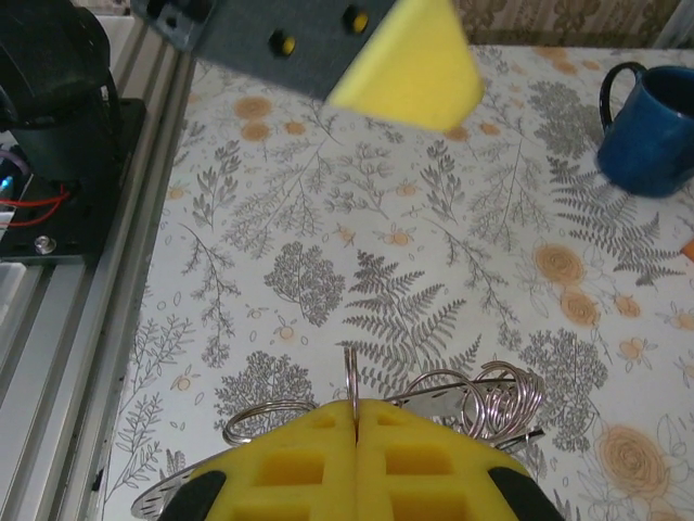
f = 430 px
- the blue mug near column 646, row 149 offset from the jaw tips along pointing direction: 29.6cm
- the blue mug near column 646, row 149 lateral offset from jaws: 25.7cm to the right
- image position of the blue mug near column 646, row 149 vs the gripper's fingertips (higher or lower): higher
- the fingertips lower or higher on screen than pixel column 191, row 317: lower
